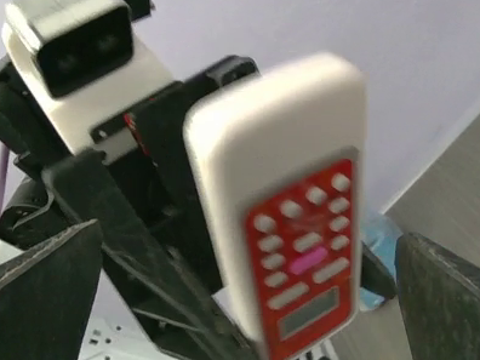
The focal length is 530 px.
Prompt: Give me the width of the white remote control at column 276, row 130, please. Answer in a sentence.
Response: A grasp on the white remote control at column 276, row 130 requires a jaw opening of about 4.9 centimeters.

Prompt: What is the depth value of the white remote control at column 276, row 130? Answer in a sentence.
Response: The white remote control at column 276, row 130 is at a depth of 14.0 centimeters.

